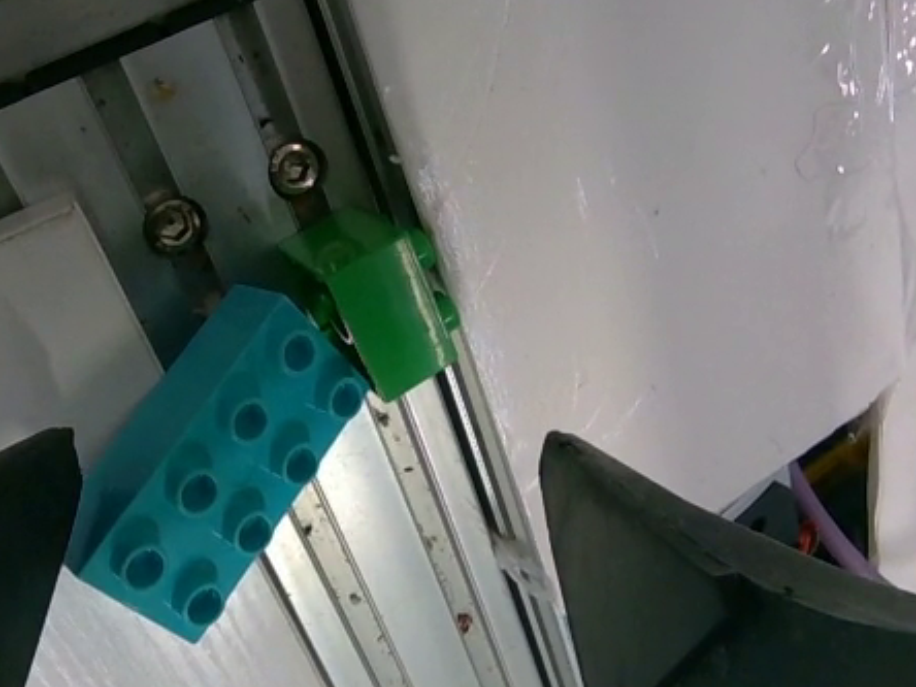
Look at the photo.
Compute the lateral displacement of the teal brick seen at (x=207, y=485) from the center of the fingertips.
My estimate is 1.8cm to the left.
